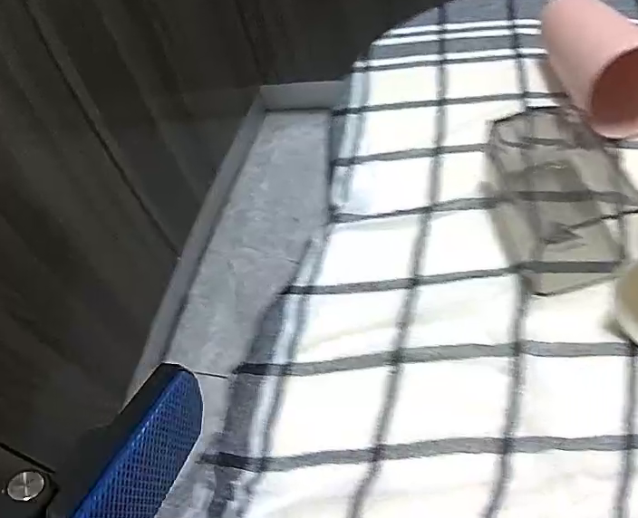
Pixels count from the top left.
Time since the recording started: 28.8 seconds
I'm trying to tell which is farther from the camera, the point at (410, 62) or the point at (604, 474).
The point at (410, 62)
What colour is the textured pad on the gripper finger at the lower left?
The textured pad is blue.
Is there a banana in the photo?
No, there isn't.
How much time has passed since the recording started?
28.8 seconds
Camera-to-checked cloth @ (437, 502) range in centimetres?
23.4 cm
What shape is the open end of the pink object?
The open end of the pink object is round.
